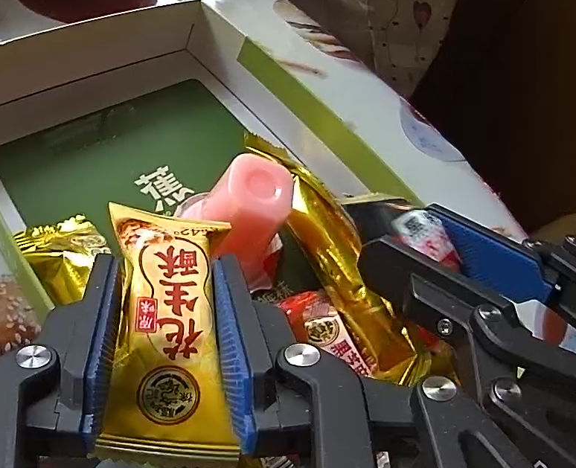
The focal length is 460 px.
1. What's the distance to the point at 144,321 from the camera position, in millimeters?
106
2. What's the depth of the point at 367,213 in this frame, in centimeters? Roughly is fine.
16
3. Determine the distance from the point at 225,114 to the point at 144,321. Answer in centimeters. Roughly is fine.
15
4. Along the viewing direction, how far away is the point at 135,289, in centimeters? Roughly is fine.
11
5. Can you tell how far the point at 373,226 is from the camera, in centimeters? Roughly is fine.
16
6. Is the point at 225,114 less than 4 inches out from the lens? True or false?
False.
